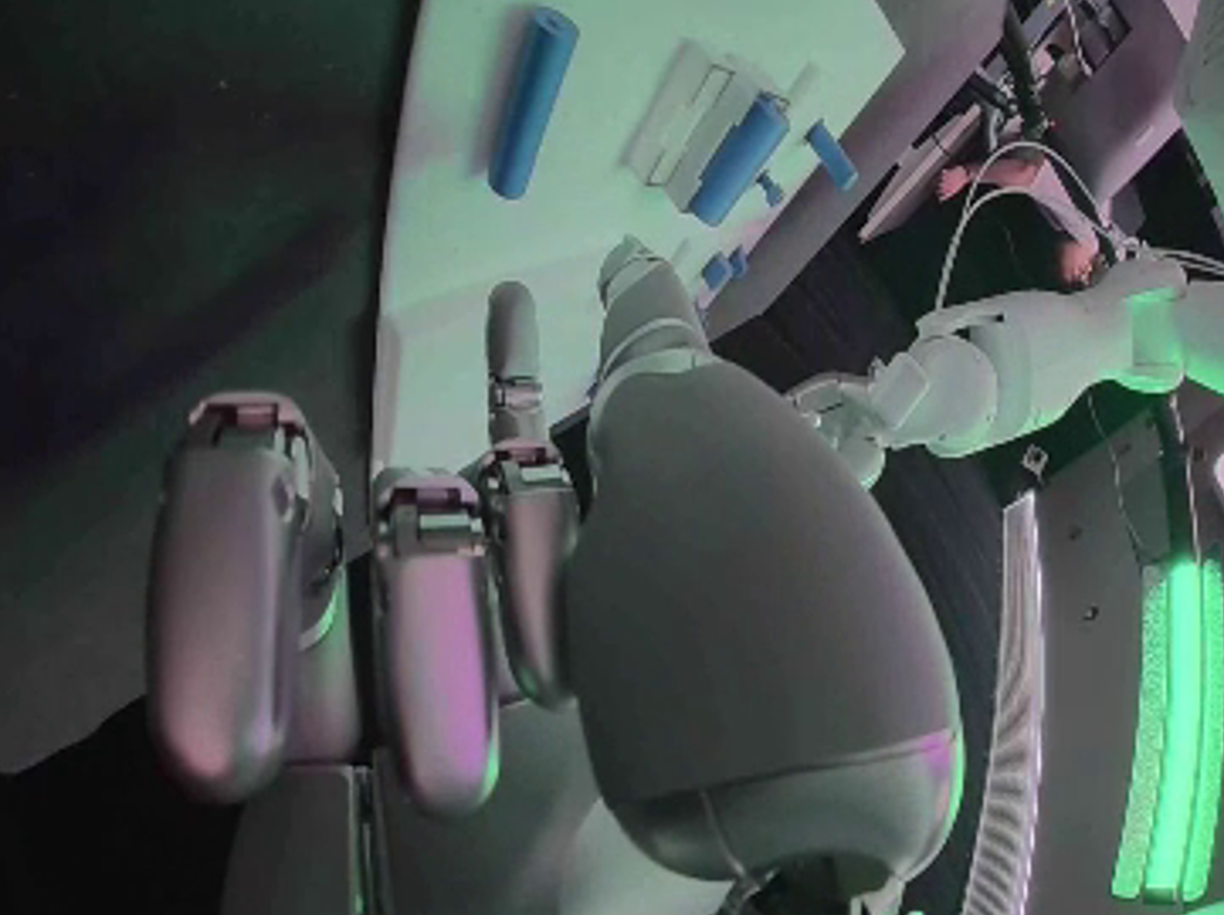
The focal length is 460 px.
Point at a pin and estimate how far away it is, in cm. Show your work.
Location: (534, 103)
Edges: (503, 198), (555, 12)
Size in pixels = √((555 − 503)² + (198 − 12)²) = 193 px
Physical size ≈ 4.8 cm
Distance from the camera = focal length × physical size ÷ size in pixels = 460 × 4.8 ÷ 193 = 11.4 cm
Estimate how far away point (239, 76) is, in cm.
7.1
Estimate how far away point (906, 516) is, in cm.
180.2
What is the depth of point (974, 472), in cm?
239.0
